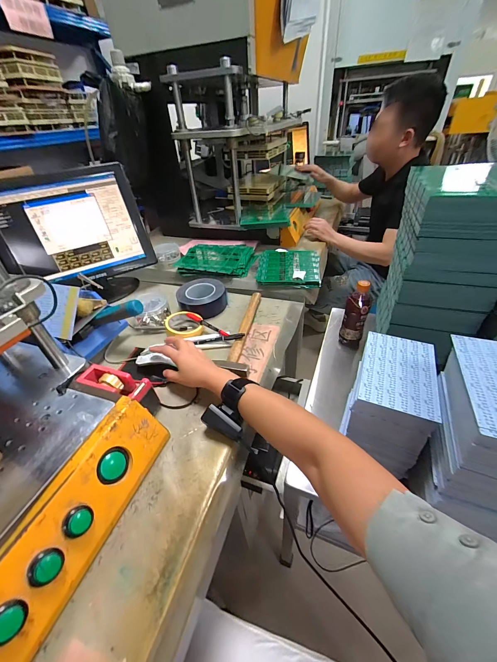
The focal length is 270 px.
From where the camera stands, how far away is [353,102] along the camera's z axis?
210.9cm

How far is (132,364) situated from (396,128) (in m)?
1.128

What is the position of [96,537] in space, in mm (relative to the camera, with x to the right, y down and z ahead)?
(-191, 258, 334)

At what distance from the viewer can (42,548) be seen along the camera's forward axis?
0.295 meters

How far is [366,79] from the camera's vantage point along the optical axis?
1.924m

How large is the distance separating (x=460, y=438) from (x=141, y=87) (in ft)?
4.024

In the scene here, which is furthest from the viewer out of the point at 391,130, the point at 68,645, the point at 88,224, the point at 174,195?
the point at 174,195

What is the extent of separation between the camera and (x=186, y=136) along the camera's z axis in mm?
906

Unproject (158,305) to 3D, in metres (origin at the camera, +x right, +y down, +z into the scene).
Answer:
(-0.244, -0.070, 0.726)

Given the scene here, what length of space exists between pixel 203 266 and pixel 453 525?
0.843 m

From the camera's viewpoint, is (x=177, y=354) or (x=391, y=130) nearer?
(x=177, y=354)

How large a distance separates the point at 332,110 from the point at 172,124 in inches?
72.74

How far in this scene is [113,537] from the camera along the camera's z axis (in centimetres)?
34.9

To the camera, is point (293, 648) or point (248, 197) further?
point (248, 197)

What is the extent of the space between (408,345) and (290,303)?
327mm

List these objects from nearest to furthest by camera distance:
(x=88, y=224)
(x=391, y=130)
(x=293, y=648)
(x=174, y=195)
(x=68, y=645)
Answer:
(x=68, y=645)
(x=293, y=648)
(x=88, y=224)
(x=391, y=130)
(x=174, y=195)

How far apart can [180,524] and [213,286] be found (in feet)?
1.784

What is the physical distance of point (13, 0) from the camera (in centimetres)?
131.0

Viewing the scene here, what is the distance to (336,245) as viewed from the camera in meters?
1.071

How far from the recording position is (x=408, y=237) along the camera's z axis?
575mm

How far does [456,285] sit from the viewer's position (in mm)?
666

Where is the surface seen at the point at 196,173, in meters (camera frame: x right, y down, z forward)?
(-0.254, -0.774, 1.314)

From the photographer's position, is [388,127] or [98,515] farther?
[388,127]
